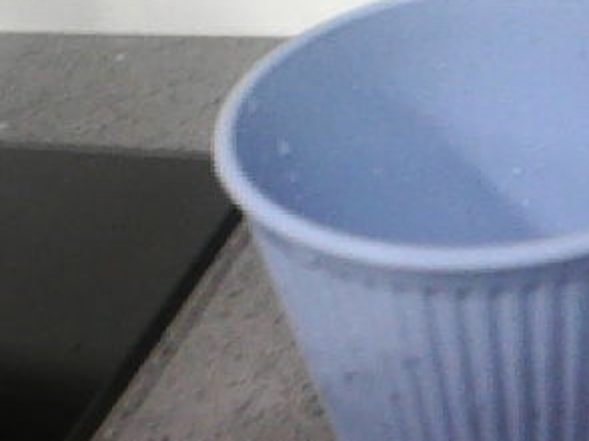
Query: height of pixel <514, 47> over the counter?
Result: 100 mm
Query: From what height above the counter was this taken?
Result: 178 mm
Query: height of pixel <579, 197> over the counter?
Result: 71 mm
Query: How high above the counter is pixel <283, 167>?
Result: 95 mm
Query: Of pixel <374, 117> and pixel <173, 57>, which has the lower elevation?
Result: pixel <173, 57>
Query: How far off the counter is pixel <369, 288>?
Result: 101 mm
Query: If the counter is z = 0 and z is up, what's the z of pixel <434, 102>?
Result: 91 mm
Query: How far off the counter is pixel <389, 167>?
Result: 83 mm
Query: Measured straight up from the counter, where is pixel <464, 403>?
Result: 81 mm
